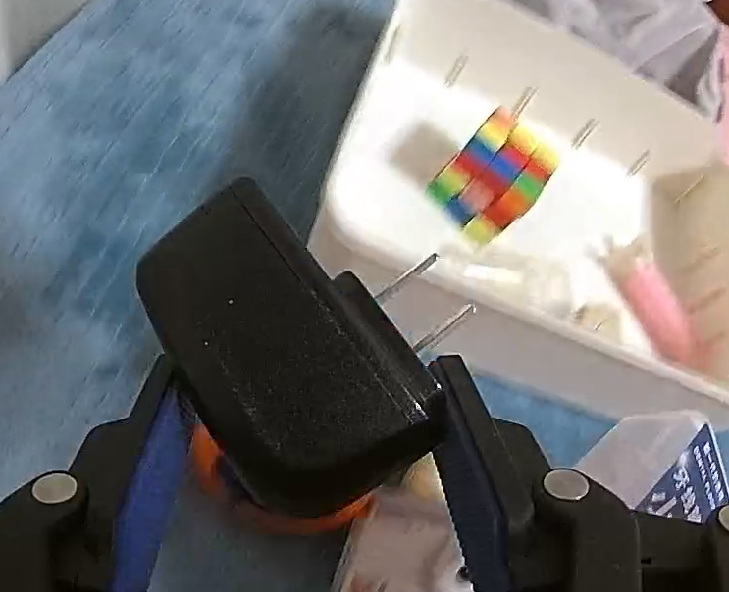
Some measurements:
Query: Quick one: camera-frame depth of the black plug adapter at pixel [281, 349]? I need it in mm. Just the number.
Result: 110
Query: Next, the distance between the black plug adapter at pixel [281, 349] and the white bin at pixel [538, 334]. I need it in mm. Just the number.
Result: 203
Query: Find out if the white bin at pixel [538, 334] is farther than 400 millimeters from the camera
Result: no
